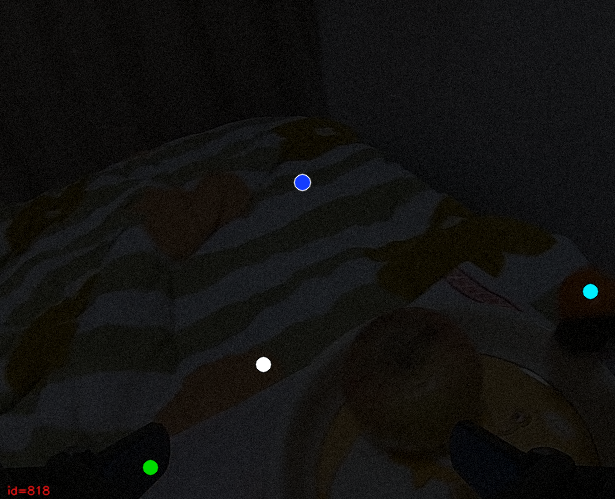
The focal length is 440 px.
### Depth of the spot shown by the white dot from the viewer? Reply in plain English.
Somewhere near 453 mm.

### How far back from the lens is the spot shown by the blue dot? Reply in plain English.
Approximately 812 mm.

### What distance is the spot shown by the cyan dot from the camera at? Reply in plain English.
It's 176 mm away.

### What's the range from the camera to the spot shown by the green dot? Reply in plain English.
It's roughly 118 mm from the lens.

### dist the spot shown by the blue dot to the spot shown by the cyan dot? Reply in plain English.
Close to 667 mm.

